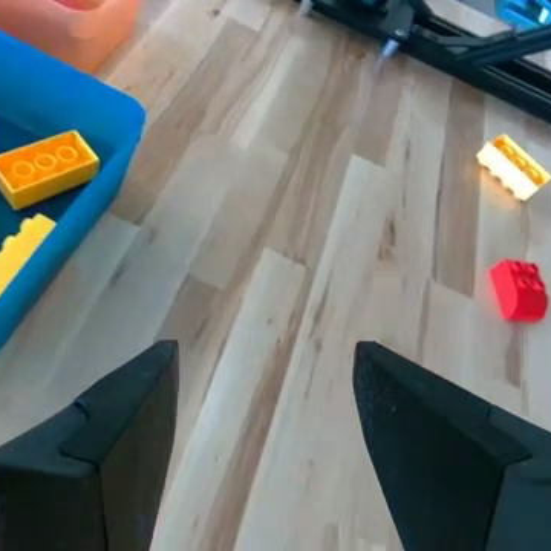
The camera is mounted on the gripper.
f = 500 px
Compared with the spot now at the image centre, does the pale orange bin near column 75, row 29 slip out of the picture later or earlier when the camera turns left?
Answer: later
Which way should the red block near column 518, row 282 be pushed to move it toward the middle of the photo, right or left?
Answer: left
